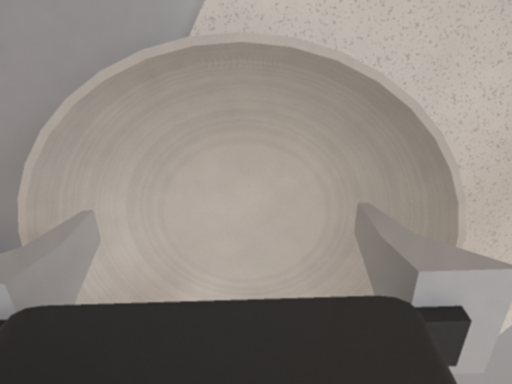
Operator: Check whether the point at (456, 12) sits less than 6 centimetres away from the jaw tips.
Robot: no
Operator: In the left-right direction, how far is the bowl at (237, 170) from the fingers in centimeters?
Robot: Close to 0.3 centimetres right.
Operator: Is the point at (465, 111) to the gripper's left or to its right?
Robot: I'd say right.
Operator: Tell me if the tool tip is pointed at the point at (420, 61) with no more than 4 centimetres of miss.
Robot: no
